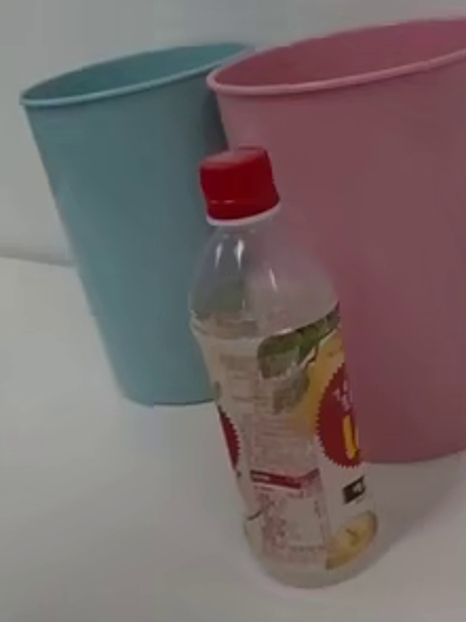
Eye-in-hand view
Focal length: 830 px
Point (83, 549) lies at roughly 465 millimeters from the camera.
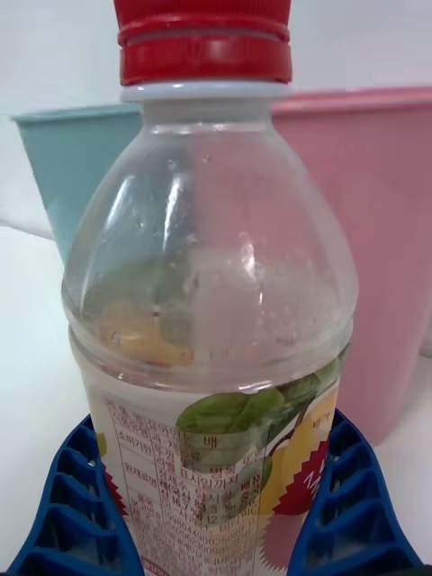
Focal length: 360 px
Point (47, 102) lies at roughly 489 millimeters from the camera.
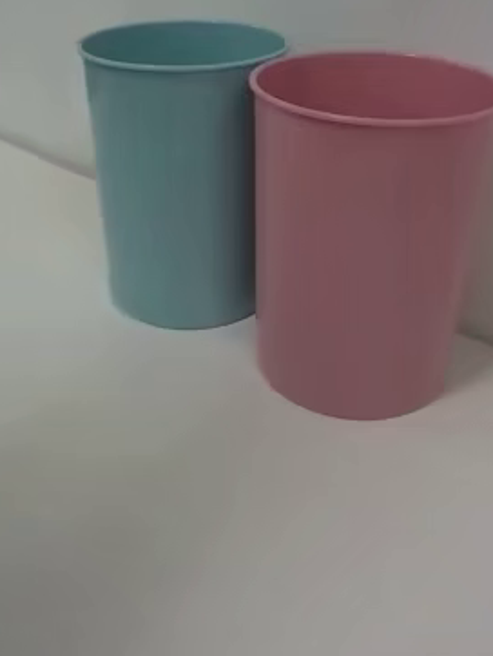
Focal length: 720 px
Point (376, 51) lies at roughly 512 millimeters from the camera.
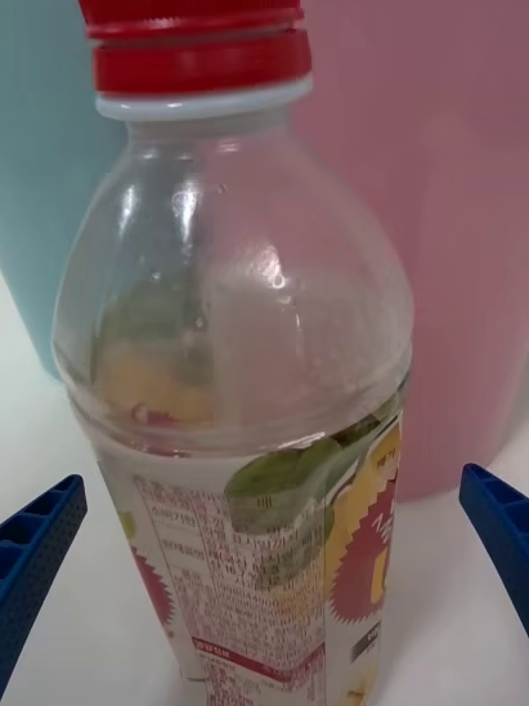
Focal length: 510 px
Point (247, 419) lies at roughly 77 millimeters from the camera.
